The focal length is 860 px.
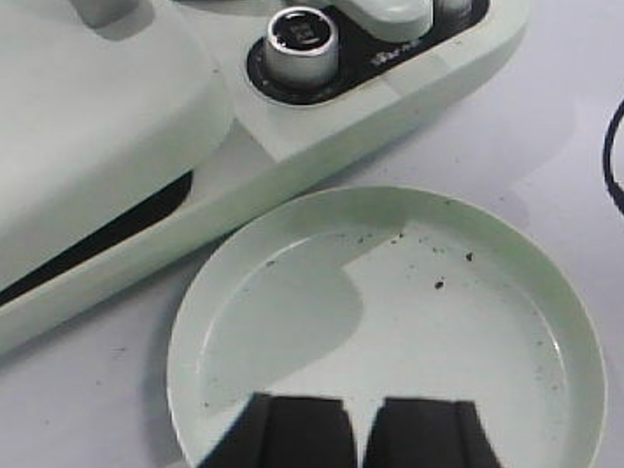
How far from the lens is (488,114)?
47.4cm

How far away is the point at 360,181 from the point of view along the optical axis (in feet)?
1.45

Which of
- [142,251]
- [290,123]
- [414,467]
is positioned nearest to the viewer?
[414,467]

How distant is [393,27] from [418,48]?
52mm

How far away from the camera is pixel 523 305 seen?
396 mm

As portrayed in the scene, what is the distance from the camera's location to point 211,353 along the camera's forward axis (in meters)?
0.38

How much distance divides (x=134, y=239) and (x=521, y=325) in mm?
177

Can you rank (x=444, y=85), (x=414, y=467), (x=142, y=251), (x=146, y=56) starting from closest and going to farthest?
1. (x=414, y=467)
2. (x=146, y=56)
3. (x=142, y=251)
4. (x=444, y=85)

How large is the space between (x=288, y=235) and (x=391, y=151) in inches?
3.27

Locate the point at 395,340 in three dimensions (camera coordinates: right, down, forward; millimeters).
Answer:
(38, 48, 385)

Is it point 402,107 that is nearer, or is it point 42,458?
point 42,458

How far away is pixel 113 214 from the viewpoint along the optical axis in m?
0.33

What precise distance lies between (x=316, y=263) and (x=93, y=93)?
136 mm

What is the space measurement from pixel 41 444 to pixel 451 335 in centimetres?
18.1

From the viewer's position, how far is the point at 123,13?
0.33 m

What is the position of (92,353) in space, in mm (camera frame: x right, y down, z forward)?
(-97, 53, 385)

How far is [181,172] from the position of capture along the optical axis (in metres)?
0.34

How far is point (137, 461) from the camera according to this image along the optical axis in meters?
0.36

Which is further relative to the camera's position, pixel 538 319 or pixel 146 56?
pixel 538 319

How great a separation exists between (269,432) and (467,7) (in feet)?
1.18

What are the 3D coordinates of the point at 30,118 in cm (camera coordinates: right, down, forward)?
(-10.0, -4.1, 31.6)

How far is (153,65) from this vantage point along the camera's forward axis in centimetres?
32.3
